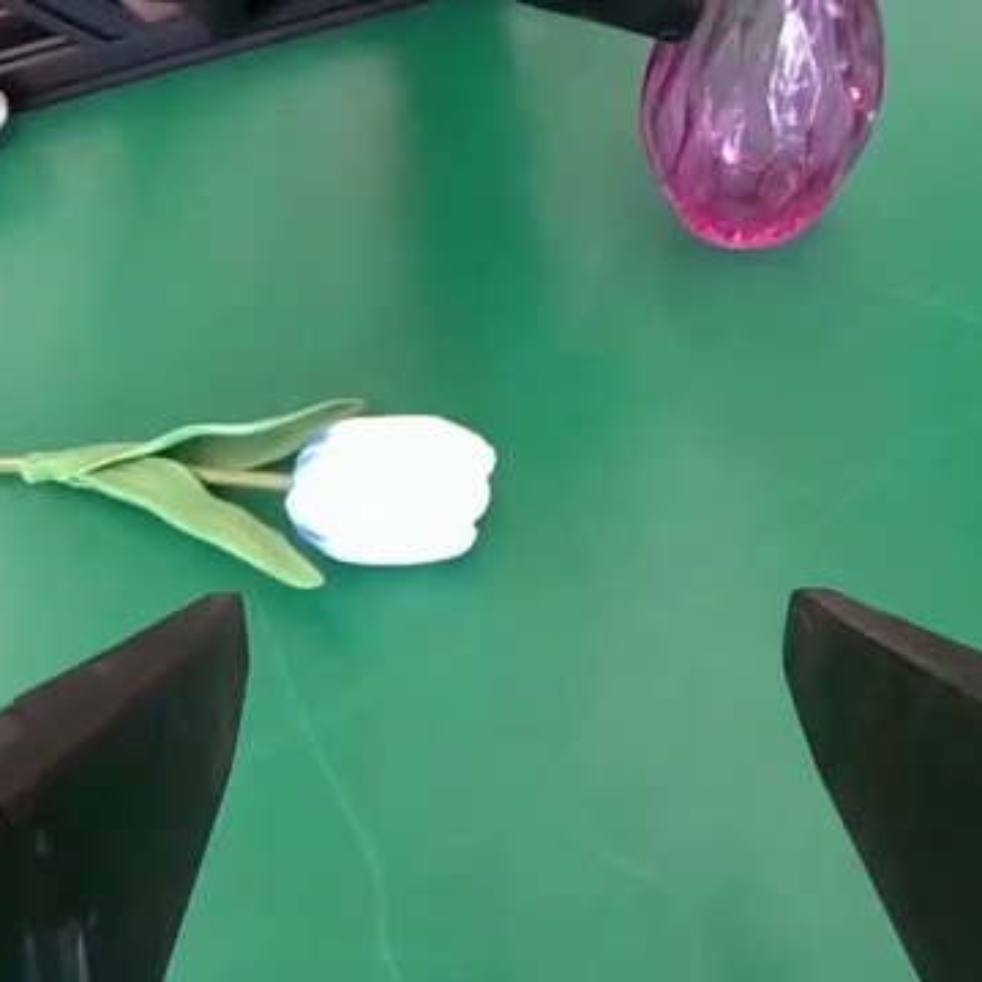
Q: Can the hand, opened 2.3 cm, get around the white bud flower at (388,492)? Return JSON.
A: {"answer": false}
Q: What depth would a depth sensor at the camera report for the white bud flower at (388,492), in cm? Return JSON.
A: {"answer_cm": 21.1}
